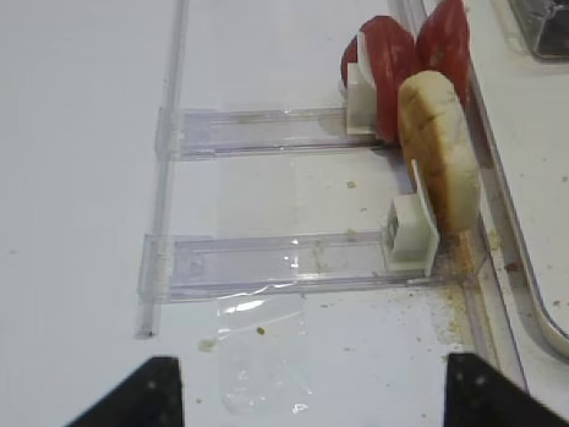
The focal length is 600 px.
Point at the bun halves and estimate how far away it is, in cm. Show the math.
Pixel: (442, 164)
Opposite edges: (418, 73), (460, 233)
Apparent size = sqrt((460 - 418)^2 + (233 - 73)^2) = 165 px
Physical size ≈ 7.9 cm
Depth = focal length * physical size / apparent size = 600 * 7.9 / 165 = 28.7 cm
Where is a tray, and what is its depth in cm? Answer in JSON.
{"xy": [553, 337], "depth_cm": 29.2}
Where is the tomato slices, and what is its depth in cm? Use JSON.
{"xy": [400, 55], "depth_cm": 33.8}
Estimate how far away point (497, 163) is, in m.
0.350
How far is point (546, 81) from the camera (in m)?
0.405
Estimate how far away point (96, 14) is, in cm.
45.6
